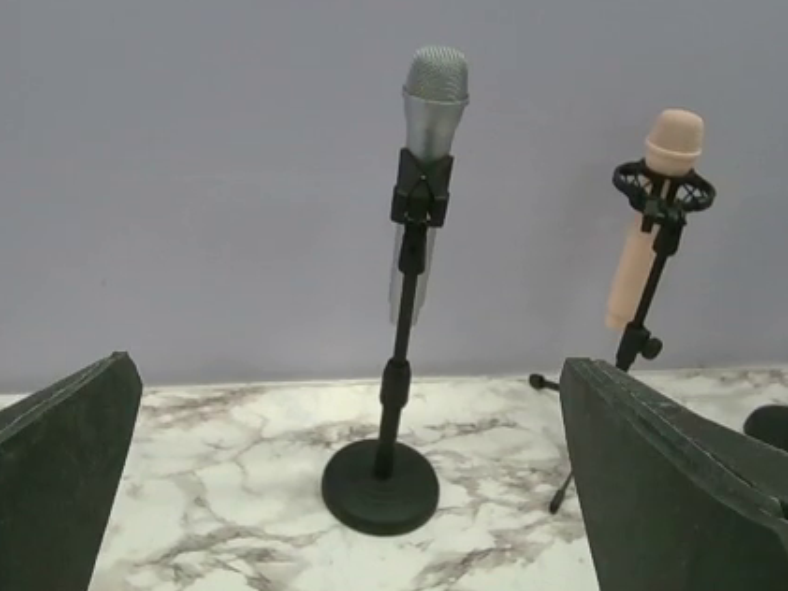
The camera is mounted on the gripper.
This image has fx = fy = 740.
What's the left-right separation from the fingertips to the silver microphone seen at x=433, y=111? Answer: The off-center distance of the silver microphone seen at x=433, y=111 from the gripper centerline is 4.1 centimeters right.
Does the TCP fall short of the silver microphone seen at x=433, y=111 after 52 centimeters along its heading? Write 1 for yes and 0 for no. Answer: 0
